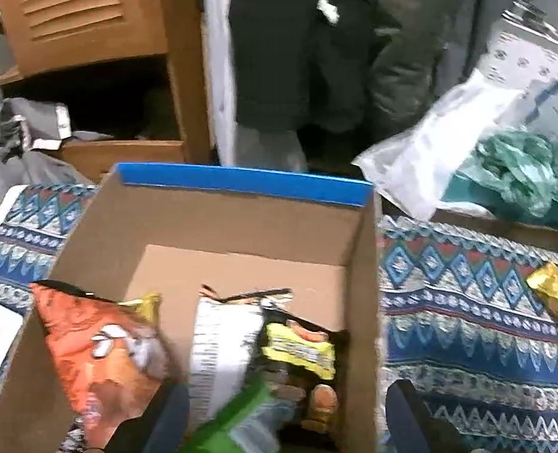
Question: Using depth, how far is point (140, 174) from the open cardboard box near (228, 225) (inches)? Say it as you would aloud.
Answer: Four inches

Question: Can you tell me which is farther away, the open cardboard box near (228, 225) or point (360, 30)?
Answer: Point (360, 30)

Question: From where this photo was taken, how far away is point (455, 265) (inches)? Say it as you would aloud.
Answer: Thirteen inches

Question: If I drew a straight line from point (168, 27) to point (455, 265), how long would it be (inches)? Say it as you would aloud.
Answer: Twenty-three inches

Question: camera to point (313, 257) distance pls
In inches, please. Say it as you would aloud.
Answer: Fourteen inches

